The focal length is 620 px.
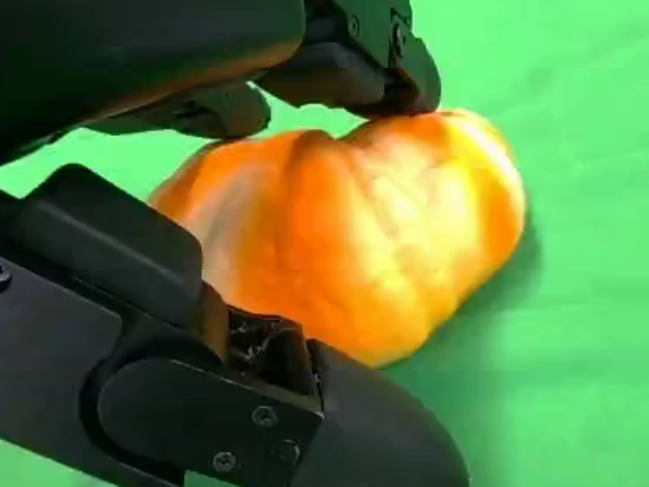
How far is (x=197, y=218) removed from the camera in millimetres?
145

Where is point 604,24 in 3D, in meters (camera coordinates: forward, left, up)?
(0.246, -0.112, 0.088)

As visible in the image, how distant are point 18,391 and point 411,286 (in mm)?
87

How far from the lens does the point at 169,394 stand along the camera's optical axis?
77mm

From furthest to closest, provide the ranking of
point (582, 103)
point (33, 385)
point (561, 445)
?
point (582, 103) > point (561, 445) > point (33, 385)

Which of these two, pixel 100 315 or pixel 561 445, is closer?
pixel 100 315

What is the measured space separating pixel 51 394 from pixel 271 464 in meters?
0.029

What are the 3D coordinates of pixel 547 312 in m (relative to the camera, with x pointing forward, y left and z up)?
(0.158, -0.056, -0.017)

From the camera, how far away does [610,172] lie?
0.186 m

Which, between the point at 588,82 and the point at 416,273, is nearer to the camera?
the point at 416,273

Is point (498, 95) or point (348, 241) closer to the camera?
point (348, 241)

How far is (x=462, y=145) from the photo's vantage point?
0.497 feet

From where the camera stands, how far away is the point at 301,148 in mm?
142

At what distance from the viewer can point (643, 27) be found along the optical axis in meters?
0.238

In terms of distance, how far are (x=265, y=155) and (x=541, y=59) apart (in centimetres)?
14.7

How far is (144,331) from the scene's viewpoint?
0.254 feet

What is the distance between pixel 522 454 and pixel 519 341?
30mm

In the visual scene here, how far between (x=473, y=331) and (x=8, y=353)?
0.115m

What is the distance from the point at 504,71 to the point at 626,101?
4.9 cm

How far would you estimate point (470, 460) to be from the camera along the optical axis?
0.137 meters

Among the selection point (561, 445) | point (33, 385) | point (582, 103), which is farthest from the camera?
point (582, 103)

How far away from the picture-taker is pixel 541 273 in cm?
16.7

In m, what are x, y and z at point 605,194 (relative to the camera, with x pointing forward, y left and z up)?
(0.180, -0.082, 0.014)
